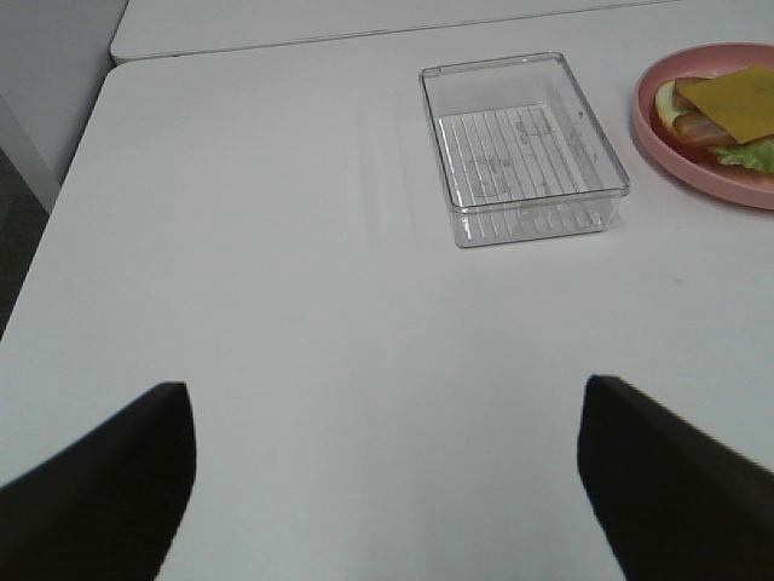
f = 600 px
Sideways move to line up with the plate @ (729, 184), please. [centimetres] Tell me briefly.
Around 27.3 centimeters to the right.
Where along the depth axis is the plate, counting from the camera (centimetres)? Tell me briefly.
Approximately 46.8 centimeters.
